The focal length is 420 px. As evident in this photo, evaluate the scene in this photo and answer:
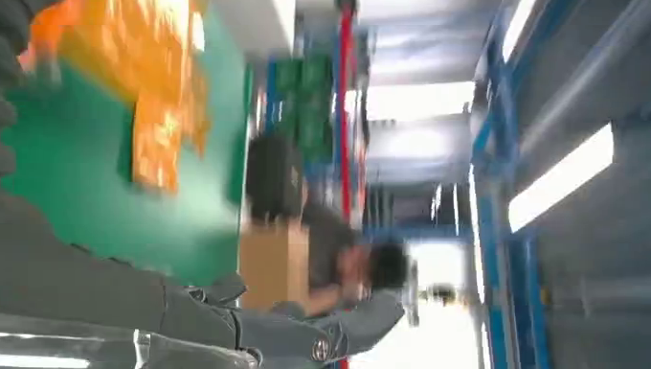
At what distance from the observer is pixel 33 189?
384 mm

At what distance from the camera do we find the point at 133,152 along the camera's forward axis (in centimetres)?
55.0

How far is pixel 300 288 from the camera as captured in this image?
3.488 feet

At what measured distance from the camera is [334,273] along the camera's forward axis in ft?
5.178

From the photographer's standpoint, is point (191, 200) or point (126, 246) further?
point (191, 200)

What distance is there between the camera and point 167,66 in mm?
641

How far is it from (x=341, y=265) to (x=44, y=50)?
4.260ft

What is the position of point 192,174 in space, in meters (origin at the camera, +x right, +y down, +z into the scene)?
(-0.249, -0.018, 0.759)

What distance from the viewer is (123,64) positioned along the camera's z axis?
0.525 metres

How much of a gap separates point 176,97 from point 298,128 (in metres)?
2.893

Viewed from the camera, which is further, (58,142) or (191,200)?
(191,200)

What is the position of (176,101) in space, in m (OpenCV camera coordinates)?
(-0.249, -0.139, 0.678)

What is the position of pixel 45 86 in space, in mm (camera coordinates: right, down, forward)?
(-290, -102, 408)

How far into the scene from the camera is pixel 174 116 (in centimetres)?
67.1

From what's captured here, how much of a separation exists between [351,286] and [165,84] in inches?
44.00

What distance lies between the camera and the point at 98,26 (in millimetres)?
473

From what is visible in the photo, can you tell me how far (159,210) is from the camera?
0.630 meters

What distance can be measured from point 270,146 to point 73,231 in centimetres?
68.2

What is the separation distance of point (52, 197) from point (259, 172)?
675 mm

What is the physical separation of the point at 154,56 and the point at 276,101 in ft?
10.494
